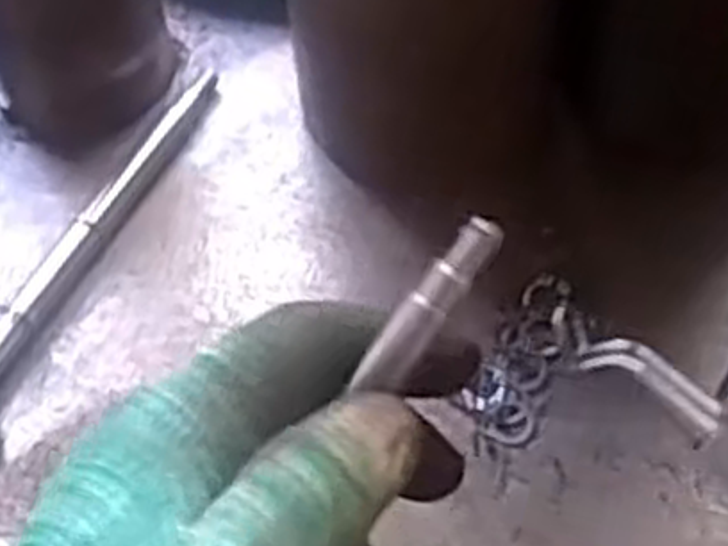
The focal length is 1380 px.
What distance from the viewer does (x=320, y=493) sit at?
277 mm

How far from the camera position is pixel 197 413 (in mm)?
292

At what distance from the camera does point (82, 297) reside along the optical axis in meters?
0.453

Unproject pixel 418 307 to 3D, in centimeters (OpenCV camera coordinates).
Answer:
(1.2, 0.8, 31.3)

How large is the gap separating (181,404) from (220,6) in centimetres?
25.9

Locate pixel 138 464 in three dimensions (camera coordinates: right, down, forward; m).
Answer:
(-0.046, 0.039, 0.281)

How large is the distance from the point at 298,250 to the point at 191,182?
0.152 ft

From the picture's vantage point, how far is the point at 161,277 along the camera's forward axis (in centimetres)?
46.0

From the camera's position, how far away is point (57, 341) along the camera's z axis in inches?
17.60

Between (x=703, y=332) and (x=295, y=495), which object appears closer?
(x=295, y=495)

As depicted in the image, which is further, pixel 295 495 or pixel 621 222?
pixel 621 222

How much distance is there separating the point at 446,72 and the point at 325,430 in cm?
16.1

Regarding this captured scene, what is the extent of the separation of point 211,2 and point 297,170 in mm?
83

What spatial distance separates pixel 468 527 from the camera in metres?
0.407

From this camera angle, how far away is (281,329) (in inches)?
12.31

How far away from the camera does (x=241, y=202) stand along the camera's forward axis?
0.475 metres

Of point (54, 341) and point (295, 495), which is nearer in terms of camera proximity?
point (295, 495)

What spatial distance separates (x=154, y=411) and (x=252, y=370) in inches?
1.00

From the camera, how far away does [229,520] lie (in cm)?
27.1

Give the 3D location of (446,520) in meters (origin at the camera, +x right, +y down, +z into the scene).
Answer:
(0.024, 0.072, 0.408)

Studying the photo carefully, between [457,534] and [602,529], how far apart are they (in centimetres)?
4.2
